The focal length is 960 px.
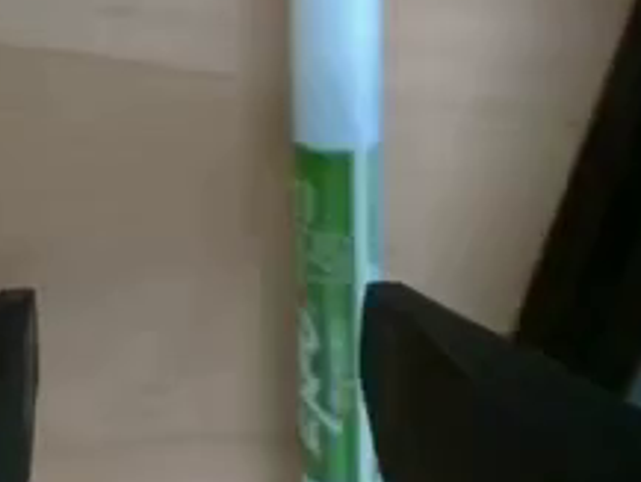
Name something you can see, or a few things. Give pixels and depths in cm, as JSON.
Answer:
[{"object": "green marker", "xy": [332, 217], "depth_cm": 12.6}]

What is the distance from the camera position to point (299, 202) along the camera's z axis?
127mm

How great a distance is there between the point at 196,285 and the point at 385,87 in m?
0.036

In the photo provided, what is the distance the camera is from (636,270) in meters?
0.151

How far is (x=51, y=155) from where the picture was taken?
111mm

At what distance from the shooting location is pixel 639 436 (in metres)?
0.078

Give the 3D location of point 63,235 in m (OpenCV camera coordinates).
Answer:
(-0.032, -0.001, 0.117)

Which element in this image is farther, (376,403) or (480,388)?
(376,403)

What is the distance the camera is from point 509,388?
84mm

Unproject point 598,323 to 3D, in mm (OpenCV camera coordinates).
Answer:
(39, 12, 155)

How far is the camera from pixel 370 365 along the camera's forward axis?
0.108 m

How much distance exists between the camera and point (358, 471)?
144 millimetres

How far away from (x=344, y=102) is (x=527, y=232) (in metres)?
0.047

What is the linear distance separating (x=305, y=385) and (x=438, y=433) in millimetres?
50

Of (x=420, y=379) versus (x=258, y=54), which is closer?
(x=420, y=379)

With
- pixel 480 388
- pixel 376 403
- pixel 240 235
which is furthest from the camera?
pixel 240 235

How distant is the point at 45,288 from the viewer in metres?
0.119
